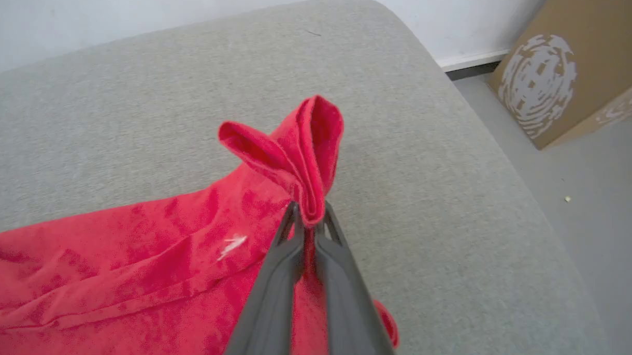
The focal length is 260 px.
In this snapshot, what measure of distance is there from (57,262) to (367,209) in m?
0.211

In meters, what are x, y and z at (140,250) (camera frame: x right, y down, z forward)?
(-0.115, 0.048, 0.163)

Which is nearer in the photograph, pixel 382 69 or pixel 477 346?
pixel 477 346

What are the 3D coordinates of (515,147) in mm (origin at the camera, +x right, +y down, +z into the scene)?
(481, -72, 617)

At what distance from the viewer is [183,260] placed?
158mm

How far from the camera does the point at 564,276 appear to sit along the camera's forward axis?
18.3 cm

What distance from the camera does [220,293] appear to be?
0.154 metres

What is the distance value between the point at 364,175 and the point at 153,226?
0.516 feet

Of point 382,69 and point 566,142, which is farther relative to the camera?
point 566,142

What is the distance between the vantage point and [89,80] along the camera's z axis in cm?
25.1

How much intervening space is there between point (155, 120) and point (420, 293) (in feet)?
0.832

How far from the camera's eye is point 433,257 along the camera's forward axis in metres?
0.184

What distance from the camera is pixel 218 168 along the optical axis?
7.84 inches

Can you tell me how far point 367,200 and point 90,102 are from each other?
0.274 m

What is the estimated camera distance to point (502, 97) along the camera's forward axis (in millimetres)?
665

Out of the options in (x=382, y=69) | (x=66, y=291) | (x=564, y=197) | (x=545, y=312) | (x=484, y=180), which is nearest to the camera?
(x=66, y=291)

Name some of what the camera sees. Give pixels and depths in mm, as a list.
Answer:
- garment (135, 258): 160 mm
- grey floor (590, 169): 584 mm
- brown cardboard box (565, 65): 497 mm

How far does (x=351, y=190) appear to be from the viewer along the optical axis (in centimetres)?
19.9
